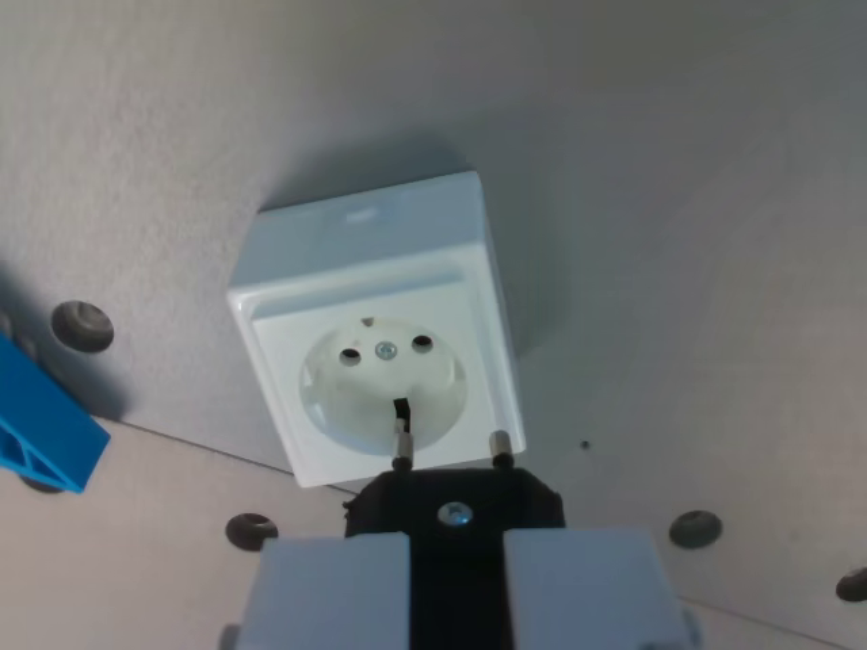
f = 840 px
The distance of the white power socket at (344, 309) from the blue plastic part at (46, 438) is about 104 mm.
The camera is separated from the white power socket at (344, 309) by 189 mm.
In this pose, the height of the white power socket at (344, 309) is 49 mm.
